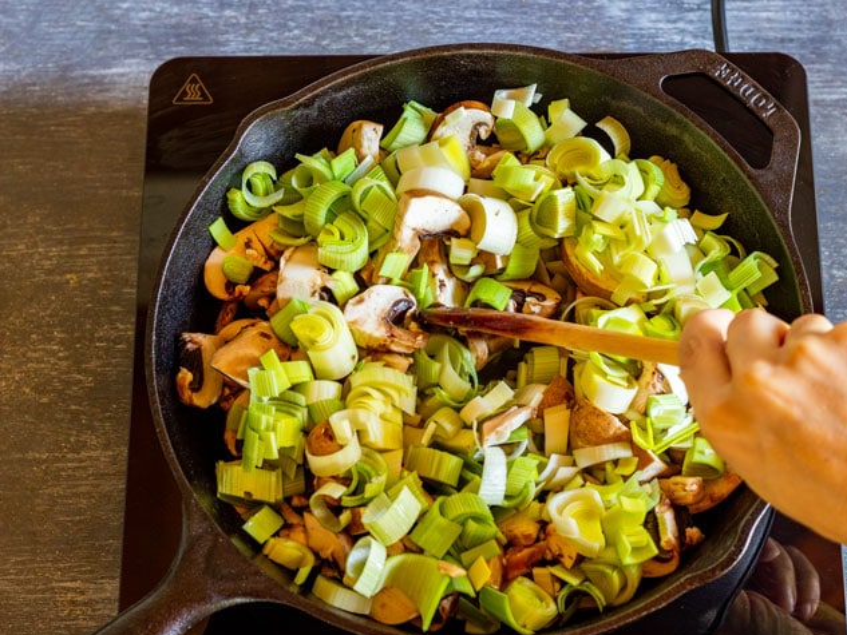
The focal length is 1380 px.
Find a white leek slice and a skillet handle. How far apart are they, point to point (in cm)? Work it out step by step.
White leek slice: pixel (432, 181), depth ~ 64.8 cm
Skillet handle: pixel (743, 95), depth ~ 65.5 cm
Gap across the image ~ 15.3 cm
Depth gap = 65.5 - 64.8 = 0.7 cm
Straight-line distance = sqrt(gap across the image**2 + depth gap**2) = sqrt(15.3**2 + 0.7**2) = 15.3 cm
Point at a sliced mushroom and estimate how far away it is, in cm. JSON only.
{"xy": [422, 223], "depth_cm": 64.4}
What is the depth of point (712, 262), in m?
0.664
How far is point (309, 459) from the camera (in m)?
0.614
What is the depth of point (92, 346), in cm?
69.2
